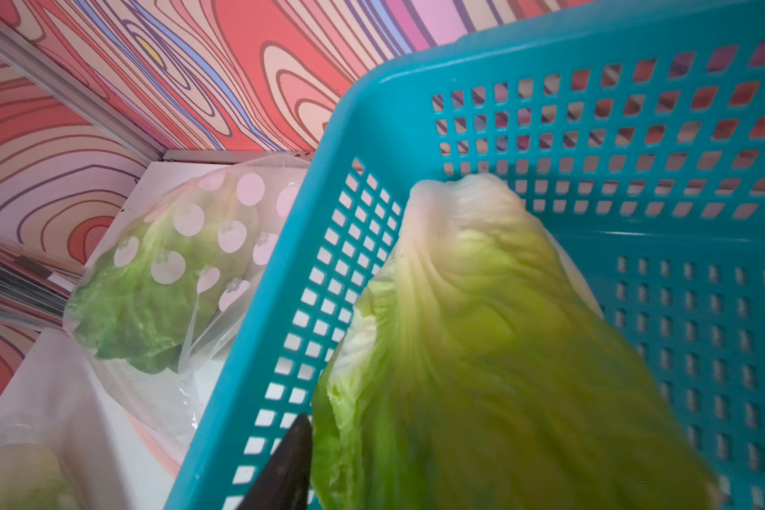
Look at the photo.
tcp to the teal basket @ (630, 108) along the approach axis, how far
Give it in inches. No need to be exact. Tell me briefly.
About 3 inches along the axis.
what's the side-to-side gap from the fingers to the teal basket
Give it in inches. No need to be exact. Tell me briefly.
Looks like 5 inches to the right.
What's the vertical misalignment between the gripper heading and the teal basket, seen in the wrist cam? Give it in inches. No need to be exact. Answer in a sentence.
It's 3 inches up.
